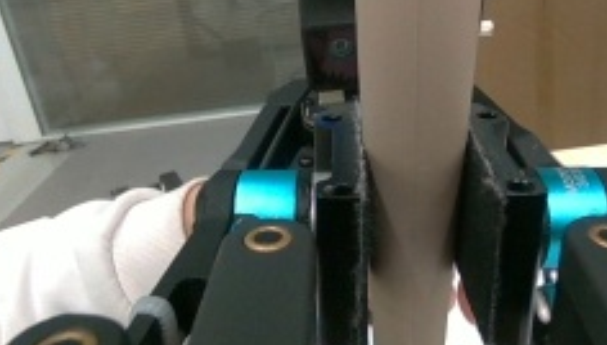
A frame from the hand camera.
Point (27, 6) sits 2.62 m from the camera.
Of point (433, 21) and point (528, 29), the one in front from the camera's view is point (433, 21).
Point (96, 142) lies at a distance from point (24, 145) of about 0.39 m.
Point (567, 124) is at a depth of 1.72 m.
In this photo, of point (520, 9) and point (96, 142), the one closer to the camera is point (520, 9).
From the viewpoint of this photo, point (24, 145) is 2.90 m away.
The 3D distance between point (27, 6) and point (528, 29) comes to 2.22 m.
